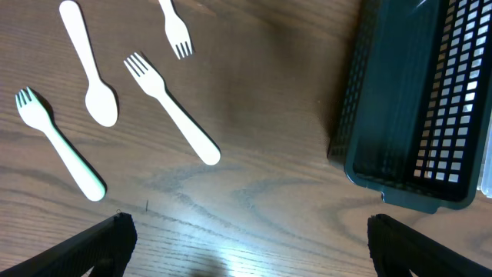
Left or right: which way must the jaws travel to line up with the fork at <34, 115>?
left
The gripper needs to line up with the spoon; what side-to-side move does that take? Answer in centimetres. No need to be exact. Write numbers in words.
left by eighteen centimetres
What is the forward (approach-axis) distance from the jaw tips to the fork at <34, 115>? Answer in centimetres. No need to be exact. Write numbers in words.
twenty centimetres
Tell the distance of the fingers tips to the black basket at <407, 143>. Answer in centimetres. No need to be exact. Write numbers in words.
thirty centimetres
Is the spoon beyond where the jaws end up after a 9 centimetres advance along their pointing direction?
yes
